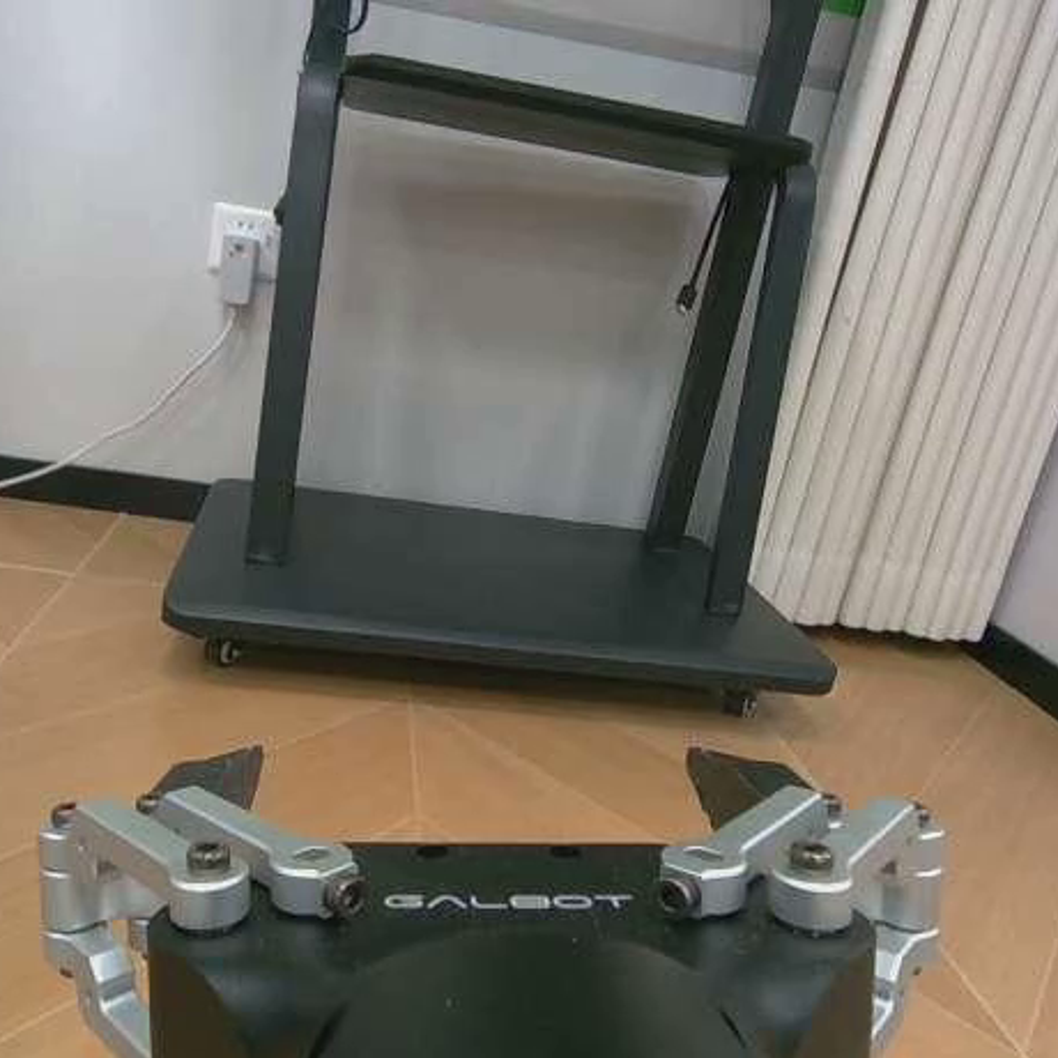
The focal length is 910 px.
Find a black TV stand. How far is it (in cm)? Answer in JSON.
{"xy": [284, 564], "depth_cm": 96.8}
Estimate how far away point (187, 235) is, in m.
1.165
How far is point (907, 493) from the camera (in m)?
1.179
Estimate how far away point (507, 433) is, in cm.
127.9
